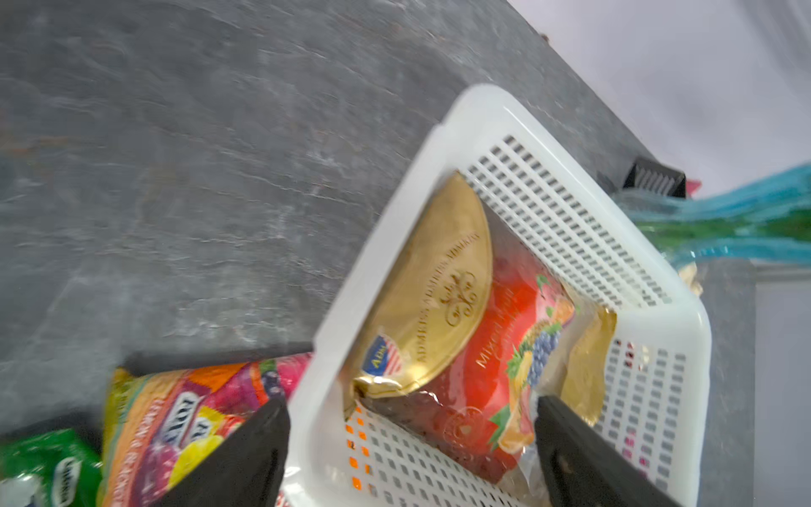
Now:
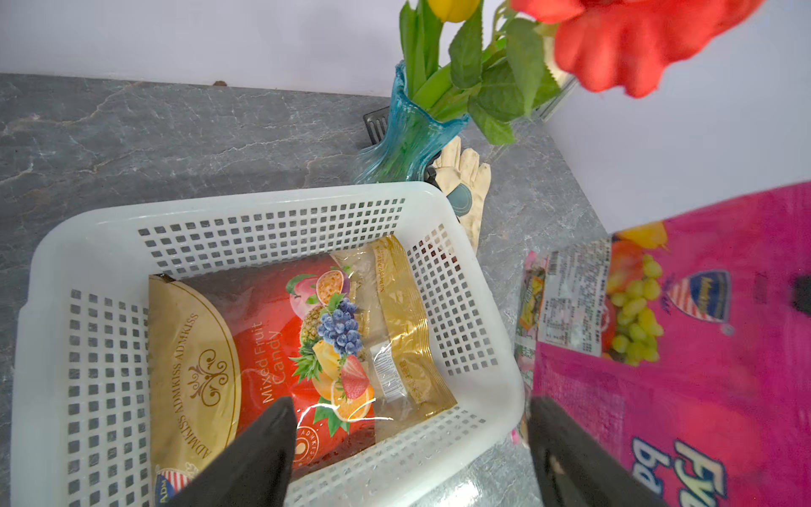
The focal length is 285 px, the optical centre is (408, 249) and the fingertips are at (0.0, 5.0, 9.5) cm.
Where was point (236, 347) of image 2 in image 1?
[490, 294]
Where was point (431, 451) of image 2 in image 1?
out of view
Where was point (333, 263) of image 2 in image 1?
[563, 290]
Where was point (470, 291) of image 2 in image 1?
[678, 430]
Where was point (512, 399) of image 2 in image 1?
out of view
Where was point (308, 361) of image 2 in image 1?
[516, 360]
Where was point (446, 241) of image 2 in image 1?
[676, 374]
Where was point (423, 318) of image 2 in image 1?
[594, 413]
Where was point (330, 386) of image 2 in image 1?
[515, 401]
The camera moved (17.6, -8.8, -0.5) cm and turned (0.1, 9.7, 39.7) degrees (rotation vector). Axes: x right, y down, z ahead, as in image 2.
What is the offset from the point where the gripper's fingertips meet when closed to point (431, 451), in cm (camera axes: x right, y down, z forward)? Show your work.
Match in image 1: out of view, so can't triangulate
Estimated depth ≈ 25.7 cm
Right of the camera ≈ 2.0 cm
Down from the camera ≈ 17.1 cm
From the fingertips = (right, down, depth) − fingertips = (2.0, 17.1, 25.7) − (0.0, 5.0, 9.5) = (2.0, 12.1, 16.2) cm
If I closed now, would that point be between the fingertips? no
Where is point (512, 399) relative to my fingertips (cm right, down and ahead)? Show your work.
Match in image 1: out of view, so can't triangulate
Estimated depth ≈ 28.3 cm
Right of the camera ≈ 10.3 cm
Down from the camera ≈ 13.9 cm
From the fingertips = (right, down, depth) − fingertips = (10.3, 13.9, 28.3) − (0.0, 5.0, 9.5) = (10.3, 8.9, 18.8) cm
If I closed now, would that point be between the fingertips? no
